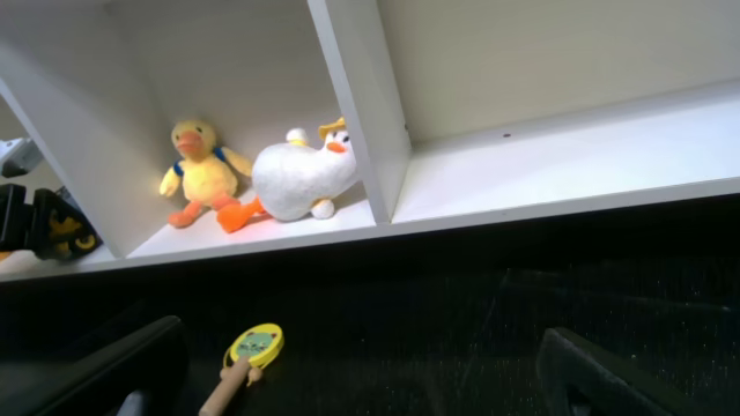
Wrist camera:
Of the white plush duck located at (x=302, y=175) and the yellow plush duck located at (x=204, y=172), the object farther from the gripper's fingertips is the yellow plush duck.
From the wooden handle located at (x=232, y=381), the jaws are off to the right as seen in the photo.
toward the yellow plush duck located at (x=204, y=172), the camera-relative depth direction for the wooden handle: farther
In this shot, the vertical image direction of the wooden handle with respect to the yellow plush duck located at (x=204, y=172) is down.
